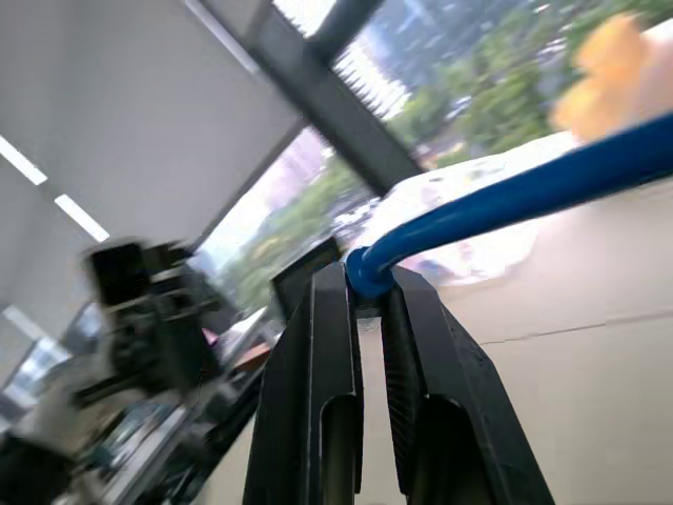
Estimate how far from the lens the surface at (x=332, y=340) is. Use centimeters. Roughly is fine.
Approximately 7 cm
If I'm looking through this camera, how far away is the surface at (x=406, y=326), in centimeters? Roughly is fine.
Approximately 7 cm
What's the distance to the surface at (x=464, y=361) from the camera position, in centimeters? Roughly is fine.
Approximately 7 cm
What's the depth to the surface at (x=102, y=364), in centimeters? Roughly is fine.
Approximately 27 cm
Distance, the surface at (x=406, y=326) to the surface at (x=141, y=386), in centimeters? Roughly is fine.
Approximately 24 cm
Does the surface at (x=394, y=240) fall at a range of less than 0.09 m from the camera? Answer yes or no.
Yes
